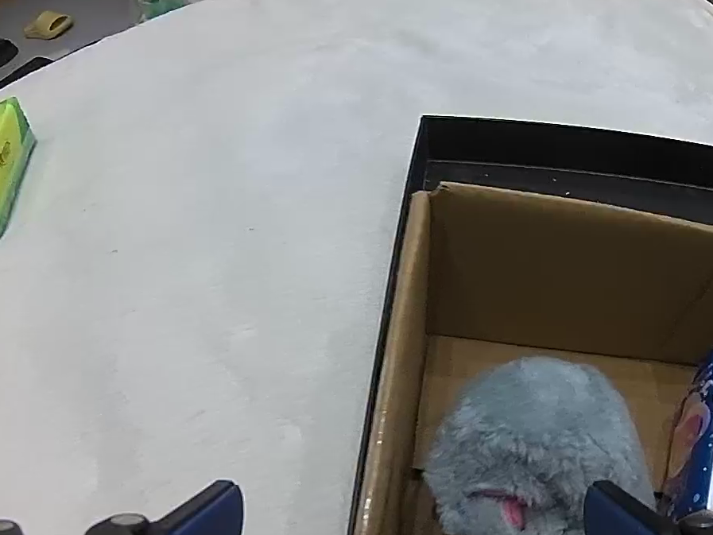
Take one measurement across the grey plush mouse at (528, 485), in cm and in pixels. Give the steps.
Physical span ≈ 7.0 cm
Endpoints: (437, 516), (641, 449)
Apparent span = √((641 − 437)² + (516 − 449)²) = 215 px
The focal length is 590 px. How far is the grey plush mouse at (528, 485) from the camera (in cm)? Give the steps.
Depth = focal length × physical span ÷ apparent span = 590 × 7.0 ÷ 215 = 19.2 cm
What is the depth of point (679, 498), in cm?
19.9
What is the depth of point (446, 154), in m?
0.350
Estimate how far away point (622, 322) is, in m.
0.248
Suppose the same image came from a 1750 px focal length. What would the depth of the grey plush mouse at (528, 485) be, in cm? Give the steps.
Depth = focal length × physical span ÷ apparent span = 1750 × 7.0 ÷ 215 = 57.0 cm
